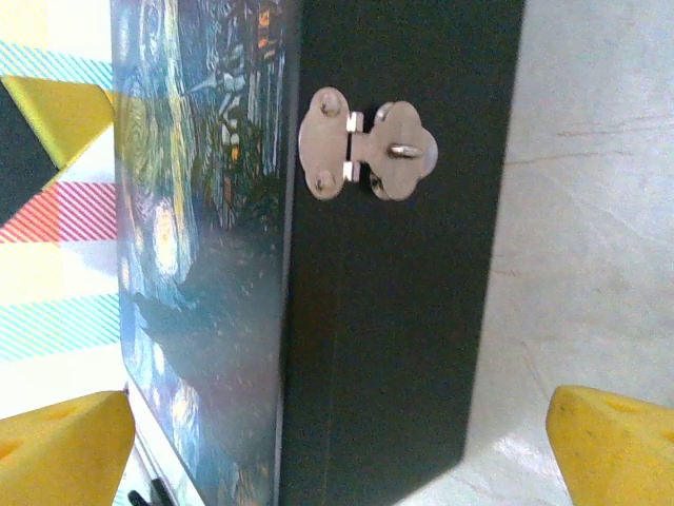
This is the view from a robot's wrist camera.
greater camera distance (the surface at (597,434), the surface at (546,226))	surface at (546,226)
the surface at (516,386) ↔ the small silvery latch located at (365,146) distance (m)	0.100
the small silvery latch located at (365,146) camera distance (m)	0.093
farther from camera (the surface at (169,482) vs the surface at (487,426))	surface at (169,482)
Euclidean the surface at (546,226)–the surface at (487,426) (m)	0.075
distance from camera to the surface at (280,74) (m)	0.086
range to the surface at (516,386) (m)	0.140
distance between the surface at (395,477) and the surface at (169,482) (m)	0.473
